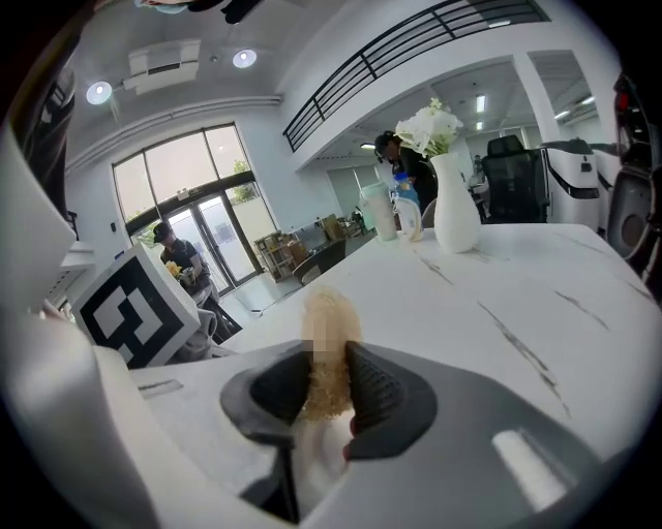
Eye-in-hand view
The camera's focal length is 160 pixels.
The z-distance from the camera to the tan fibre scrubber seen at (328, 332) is 0.10 metres.
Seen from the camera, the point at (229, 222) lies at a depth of 3.51 metres.
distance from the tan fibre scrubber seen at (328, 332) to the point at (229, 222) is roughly 4.45 metres
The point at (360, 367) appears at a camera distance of 0.08 metres.
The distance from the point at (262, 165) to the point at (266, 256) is 2.63 metres.
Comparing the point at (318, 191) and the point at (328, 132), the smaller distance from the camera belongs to the point at (328, 132).
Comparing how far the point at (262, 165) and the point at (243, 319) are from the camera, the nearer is the point at (243, 319).
